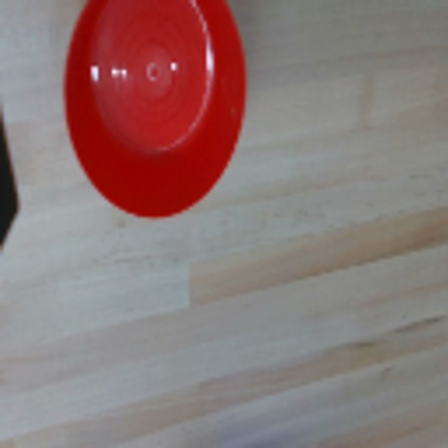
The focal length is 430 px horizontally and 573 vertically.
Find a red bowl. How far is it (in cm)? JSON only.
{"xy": [155, 106], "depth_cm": 32.3}
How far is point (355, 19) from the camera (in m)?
0.338
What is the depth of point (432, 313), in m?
0.487
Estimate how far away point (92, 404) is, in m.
0.411
